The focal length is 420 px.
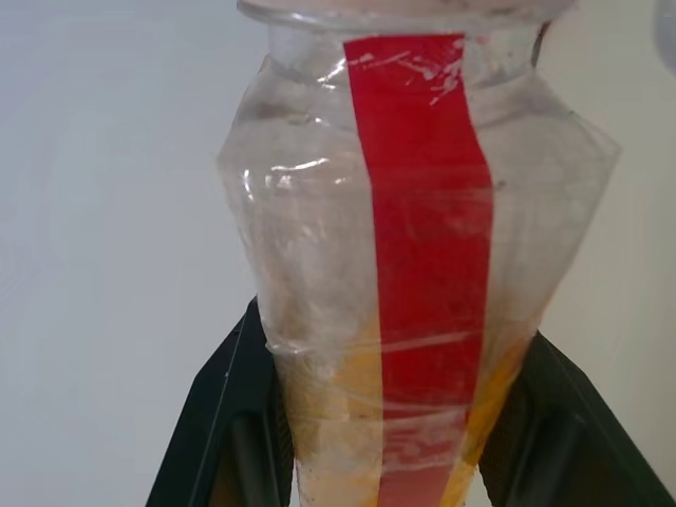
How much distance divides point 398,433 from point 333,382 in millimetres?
14

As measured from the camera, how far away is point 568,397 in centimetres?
6.3

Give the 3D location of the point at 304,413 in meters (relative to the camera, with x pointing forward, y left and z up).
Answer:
(0.069, 0.006, -0.026)

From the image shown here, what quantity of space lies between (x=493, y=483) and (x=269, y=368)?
46 millimetres

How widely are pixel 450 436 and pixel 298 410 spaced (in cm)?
2.5

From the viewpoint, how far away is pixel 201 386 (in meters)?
0.07

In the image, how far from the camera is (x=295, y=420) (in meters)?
0.07

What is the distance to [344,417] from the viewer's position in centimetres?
6.7

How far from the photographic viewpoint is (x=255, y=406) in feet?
0.20

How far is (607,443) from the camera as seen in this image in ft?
0.21

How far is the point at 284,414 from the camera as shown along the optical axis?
0.07 meters

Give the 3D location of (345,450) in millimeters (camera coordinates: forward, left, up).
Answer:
(69, -1, -32)

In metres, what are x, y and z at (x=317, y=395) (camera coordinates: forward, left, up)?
(0.064, 0.003, -0.022)

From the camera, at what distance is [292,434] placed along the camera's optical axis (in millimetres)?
74

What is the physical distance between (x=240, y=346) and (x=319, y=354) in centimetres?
1.8

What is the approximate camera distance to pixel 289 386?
65 mm
